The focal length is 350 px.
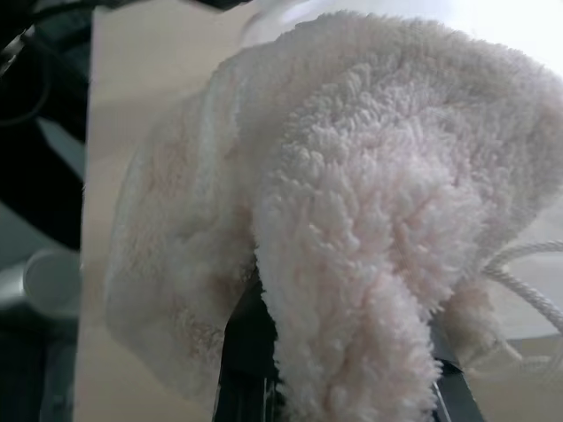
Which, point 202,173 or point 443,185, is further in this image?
point 202,173

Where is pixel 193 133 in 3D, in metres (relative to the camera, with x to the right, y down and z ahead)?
(-0.024, -0.021, 0.096)

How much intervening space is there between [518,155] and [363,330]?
4.0cm

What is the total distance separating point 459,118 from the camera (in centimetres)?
6.1

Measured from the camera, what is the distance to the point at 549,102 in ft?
0.20

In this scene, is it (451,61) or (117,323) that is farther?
(117,323)

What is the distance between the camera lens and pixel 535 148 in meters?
0.06

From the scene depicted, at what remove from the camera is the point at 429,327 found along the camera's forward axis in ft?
0.18

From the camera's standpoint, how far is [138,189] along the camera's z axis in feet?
0.32

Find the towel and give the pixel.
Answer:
(352,229)

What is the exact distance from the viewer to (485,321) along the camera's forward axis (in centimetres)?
7.5

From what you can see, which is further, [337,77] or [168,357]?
[168,357]

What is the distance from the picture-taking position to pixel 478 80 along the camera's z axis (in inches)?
2.47

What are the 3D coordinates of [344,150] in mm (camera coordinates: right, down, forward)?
(10, -10, 56)

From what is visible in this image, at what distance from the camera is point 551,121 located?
6.1 centimetres

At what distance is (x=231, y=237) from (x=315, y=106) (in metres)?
0.04

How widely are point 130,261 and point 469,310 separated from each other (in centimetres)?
8.6

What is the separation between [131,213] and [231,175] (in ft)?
0.11
